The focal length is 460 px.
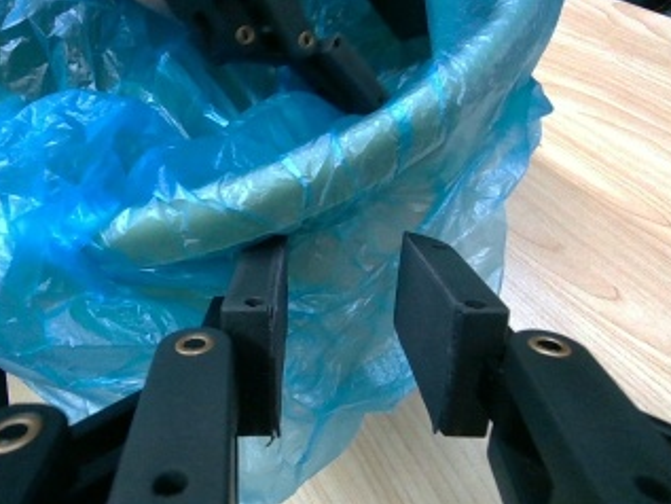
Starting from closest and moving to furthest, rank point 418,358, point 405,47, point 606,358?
point 418,358 → point 405,47 → point 606,358

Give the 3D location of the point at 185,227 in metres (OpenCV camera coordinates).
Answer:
(-0.030, -0.005, 0.088)

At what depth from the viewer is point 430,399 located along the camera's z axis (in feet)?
0.28

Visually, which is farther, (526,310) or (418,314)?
(526,310)

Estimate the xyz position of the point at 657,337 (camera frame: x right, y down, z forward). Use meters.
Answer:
(0.169, 0.045, 0.257)

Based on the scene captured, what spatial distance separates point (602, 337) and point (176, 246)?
250 millimetres

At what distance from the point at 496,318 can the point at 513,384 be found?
0.01m

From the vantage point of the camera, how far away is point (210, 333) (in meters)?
0.07

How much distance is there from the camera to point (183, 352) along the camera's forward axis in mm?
66

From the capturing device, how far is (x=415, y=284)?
0.305 feet

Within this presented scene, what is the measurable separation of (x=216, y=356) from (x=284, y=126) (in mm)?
115

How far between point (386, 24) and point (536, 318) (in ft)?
0.59

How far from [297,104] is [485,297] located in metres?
0.11

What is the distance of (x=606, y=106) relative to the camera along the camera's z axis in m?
0.37

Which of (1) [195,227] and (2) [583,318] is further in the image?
(2) [583,318]

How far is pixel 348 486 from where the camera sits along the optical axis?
0.755 feet

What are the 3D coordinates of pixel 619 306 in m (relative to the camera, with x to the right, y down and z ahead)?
(0.158, 0.030, 0.270)

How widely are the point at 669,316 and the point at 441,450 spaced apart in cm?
14.6

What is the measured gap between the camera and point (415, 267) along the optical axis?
0.09 m

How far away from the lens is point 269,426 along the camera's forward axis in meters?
0.08

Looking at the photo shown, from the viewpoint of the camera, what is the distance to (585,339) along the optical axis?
0.26 meters

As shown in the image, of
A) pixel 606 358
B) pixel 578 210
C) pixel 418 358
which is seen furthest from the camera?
pixel 578 210

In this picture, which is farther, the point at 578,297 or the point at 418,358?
the point at 578,297
